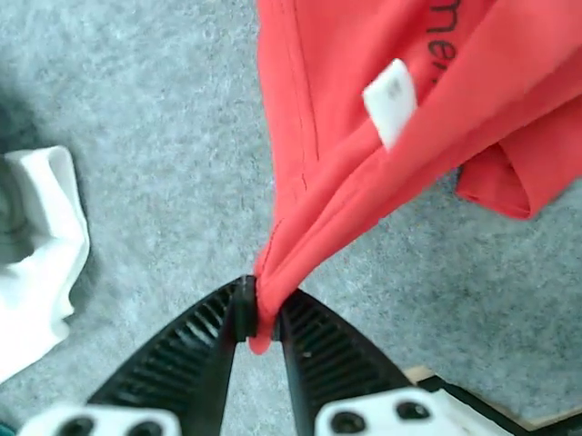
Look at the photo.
Guess how far the surface at (17, 413) is from the lens. (Unit: centimeters)

25.2 cm.

the camera and the white cloth @ (35, 254) more than 41 cm apart? (yes/no)

No.

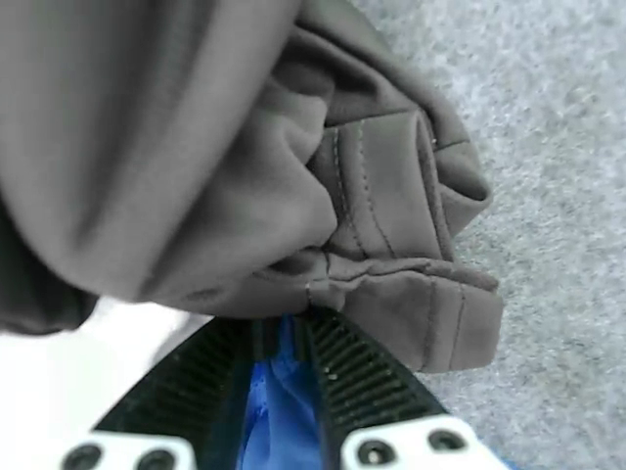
Guess how far the surface at (618, 347) is from the lens. (Unit: centimeters)

13.7 cm.

the camera and the dark grey garment @ (372, 216) more than 20 cm apart? (yes/no)

No.

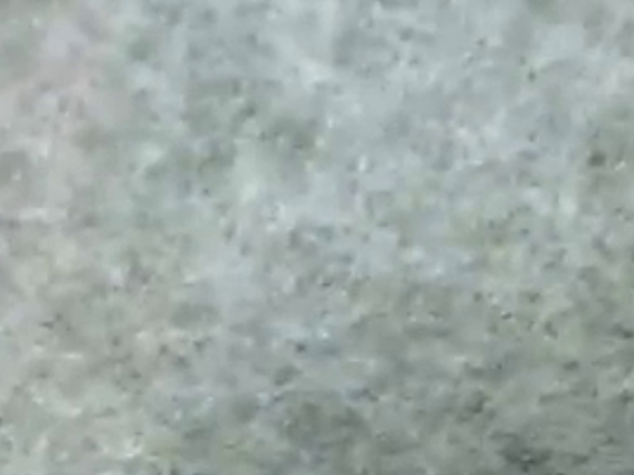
Guess how far the surface at (431, 50) is from the lens. (Unit: centimeters)

11.2 cm.

the camera and the surface at (110, 414) more than 22 cm apart? (yes/no)

No.

